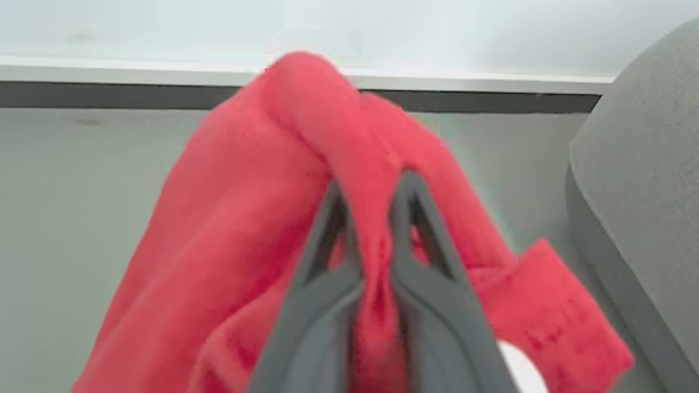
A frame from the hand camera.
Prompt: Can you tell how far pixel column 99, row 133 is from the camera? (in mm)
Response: 683 millimeters

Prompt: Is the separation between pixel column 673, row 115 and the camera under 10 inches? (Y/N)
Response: N

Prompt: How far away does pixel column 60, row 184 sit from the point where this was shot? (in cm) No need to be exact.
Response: 62 centimeters

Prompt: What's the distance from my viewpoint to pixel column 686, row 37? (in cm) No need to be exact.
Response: 54 centimeters

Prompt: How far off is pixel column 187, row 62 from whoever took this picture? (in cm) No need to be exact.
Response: 69 centimeters

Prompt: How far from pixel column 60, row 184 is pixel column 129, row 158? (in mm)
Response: 78 millimeters

